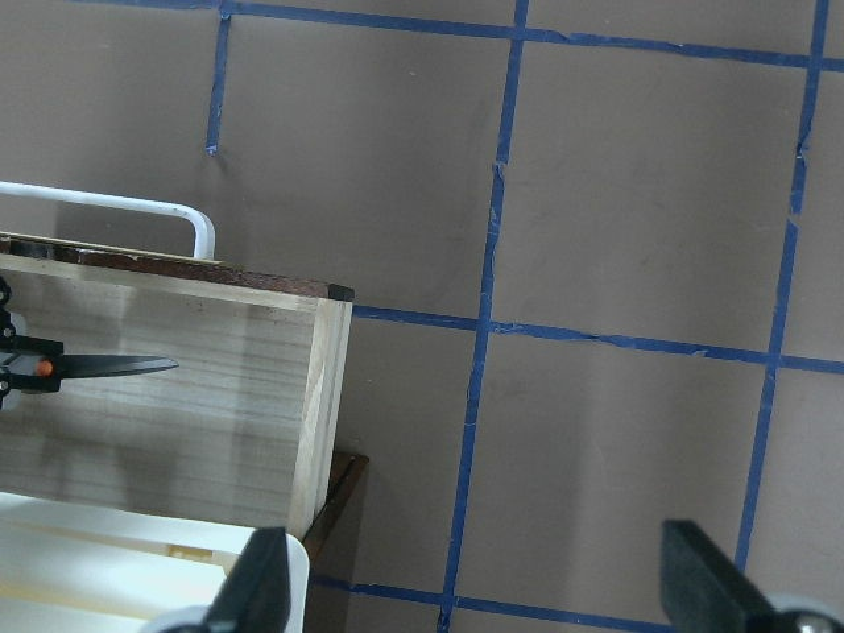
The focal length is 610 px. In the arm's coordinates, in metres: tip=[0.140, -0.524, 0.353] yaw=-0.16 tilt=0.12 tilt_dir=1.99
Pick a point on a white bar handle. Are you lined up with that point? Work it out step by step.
White bar handle: pixel (203, 244)
Where the gripper would land: (467, 386)
Error right in the picture ≈ -0.156 m
Error up in the picture ≈ 0.106 m
Picture right, in the arm's axes = (cos(yaw), sin(yaw)) = (cos(-0.16), sin(-0.16)) = (0.987, -0.159)
Picture up, in the arm's axes = (-sin(yaw), cos(yaw)) = (0.159, 0.987)
Move = error right × picture right + error up × picture up = -0.156 × (0.987, -0.159) + 0.106 × (0.159, 0.987) = (-0.137, 0.129) m
Goal = tip + move = (0.140, -0.524) + (-0.137, 0.129) = (0.003, -0.395) m
Length of the move = √((-0.137)² + 0.129²) = 0.188 m
Lined up (within 0.02 m)? 0.188 ≥ 0.02, so no
